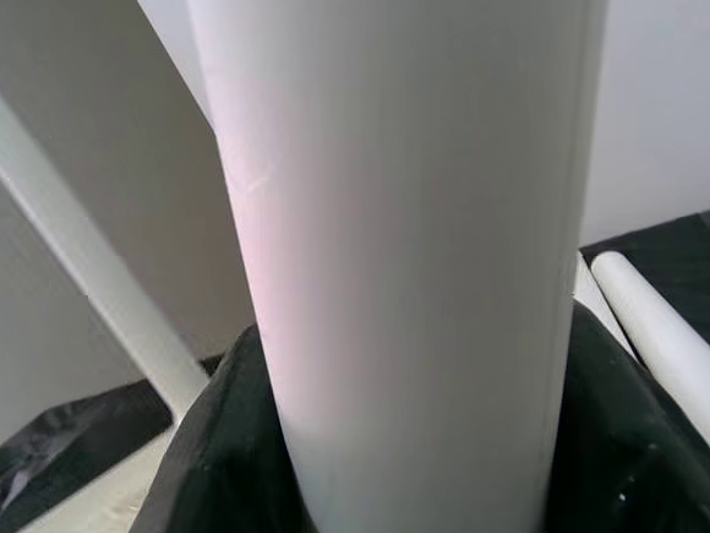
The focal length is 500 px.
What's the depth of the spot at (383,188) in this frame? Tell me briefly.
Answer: The depth is 2.2 in.
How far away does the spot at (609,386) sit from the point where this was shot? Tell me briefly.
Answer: 2.3 in, roughly.
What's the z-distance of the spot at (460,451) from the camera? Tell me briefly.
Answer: It's 2.2 in away.
